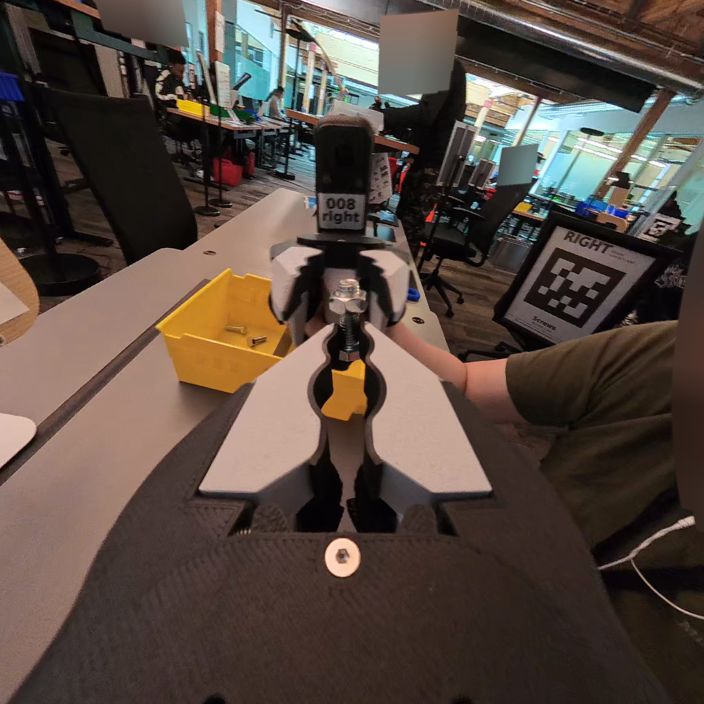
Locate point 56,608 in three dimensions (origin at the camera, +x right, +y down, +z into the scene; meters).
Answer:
(-0.237, 0.206, 0.237)

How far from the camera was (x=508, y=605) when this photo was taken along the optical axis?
4.5cm

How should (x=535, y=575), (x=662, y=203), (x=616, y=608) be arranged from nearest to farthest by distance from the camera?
(x=535, y=575), (x=616, y=608), (x=662, y=203)

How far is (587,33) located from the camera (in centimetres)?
419.3

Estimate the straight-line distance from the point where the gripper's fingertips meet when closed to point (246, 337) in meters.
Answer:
0.45

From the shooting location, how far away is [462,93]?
1692 mm

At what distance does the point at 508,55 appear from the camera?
15.560 ft

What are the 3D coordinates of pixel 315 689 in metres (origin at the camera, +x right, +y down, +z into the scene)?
(-0.005, 0.043, 0.038)

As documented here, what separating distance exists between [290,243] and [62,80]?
3453 mm

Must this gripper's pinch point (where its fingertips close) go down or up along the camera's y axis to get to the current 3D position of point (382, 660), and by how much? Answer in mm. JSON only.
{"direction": "down", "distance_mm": 56}

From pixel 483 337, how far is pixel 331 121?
2.37 metres

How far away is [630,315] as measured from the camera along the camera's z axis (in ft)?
5.78

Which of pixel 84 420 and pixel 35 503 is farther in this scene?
pixel 84 420

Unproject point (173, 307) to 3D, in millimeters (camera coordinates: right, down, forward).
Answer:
(-352, -89, 582)

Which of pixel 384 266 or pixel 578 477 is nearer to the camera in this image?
pixel 384 266

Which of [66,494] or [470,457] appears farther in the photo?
[66,494]

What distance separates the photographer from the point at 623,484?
32.0cm

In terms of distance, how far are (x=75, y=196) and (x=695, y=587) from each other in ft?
12.91

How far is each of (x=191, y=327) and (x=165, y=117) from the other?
4.61 m

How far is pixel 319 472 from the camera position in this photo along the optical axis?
72mm

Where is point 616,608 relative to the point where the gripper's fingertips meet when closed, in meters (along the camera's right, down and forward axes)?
(0.264, 0.270, 0.142)

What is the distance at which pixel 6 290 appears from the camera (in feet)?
0.90

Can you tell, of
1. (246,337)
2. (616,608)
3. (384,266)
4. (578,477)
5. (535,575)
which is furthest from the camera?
(246,337)

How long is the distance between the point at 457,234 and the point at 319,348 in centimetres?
264.0

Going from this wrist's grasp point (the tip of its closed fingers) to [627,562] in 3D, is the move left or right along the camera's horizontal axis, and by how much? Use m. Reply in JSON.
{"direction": "right", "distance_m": 0.275}

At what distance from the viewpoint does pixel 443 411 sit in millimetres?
84

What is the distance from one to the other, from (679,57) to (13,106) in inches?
298.86
